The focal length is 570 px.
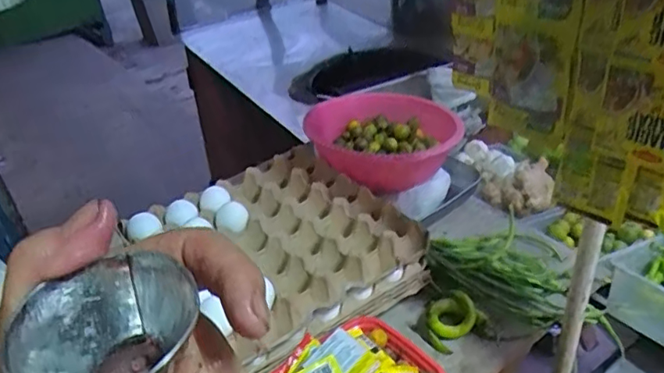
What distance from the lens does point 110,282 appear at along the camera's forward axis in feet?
0.629

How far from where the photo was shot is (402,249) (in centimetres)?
68.0

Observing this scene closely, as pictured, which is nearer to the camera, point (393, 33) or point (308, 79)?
point (308, 79)

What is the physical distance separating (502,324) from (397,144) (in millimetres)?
320

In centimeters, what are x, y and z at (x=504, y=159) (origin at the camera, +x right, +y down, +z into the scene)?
(33.6, -5.3, 110.5)

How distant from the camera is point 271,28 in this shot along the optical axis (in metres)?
1.906

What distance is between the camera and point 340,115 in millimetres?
929

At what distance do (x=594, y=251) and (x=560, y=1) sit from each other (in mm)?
264

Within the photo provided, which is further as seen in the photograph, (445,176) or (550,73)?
(445,176)

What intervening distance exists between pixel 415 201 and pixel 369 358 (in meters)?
0.300

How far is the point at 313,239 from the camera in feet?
2.327

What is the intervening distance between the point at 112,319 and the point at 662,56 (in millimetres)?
416

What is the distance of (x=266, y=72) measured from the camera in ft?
5.147

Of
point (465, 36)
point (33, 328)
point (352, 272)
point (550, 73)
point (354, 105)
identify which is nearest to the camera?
point (33, 328)

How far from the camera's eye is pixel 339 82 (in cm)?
152.6

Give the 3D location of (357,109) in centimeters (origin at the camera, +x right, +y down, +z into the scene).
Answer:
(4.2, -12.8, 93.8)

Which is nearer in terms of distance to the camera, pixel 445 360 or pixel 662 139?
pixel 662 139

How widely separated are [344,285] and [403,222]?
0.125m

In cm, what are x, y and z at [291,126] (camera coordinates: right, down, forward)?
(-9.9, -14.9, 139.2)

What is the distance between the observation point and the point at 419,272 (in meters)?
0.705

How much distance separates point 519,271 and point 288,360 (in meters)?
0.330

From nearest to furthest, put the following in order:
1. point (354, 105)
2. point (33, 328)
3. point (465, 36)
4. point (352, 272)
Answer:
1. point (33, 328)
2. point (465, 36)
3. point (352, 272)
4. point (354, 105)

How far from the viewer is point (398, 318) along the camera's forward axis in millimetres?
726
